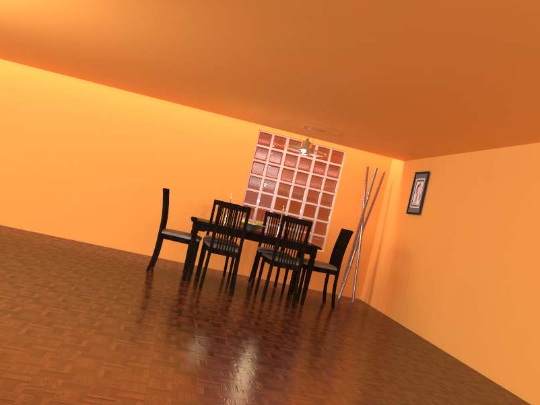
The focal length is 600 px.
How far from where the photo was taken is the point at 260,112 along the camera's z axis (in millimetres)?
5775

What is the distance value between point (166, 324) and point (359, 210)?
4026 mm

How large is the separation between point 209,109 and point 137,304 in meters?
2.86

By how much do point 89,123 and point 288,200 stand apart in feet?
7.94

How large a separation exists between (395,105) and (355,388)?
198cm

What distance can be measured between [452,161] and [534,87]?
263cm

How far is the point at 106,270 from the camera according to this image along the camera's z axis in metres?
5.14

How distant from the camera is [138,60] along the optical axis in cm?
465

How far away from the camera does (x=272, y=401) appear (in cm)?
261

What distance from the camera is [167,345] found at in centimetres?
316

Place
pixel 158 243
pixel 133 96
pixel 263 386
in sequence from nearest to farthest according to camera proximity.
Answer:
pixel 263 386
pixel 158 243
pixel 133 96

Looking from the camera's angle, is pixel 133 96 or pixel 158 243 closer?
pixel 158 243

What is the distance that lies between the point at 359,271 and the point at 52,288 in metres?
4.15

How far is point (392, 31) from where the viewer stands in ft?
8.70

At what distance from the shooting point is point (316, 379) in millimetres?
3119

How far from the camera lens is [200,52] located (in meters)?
3.91

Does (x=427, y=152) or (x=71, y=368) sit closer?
(x=71, y=368)

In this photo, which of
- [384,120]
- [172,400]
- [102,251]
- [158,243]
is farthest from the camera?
[102,251]

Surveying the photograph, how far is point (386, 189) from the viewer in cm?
724

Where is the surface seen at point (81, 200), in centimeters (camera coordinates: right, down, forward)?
(-211, -3, 677)

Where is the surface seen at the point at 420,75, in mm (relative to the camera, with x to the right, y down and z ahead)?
(818, -693, 3227)

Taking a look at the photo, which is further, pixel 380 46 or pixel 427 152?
pixel 427 152

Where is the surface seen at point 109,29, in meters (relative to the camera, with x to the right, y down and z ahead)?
(-1.03, -1.11, 3.88)
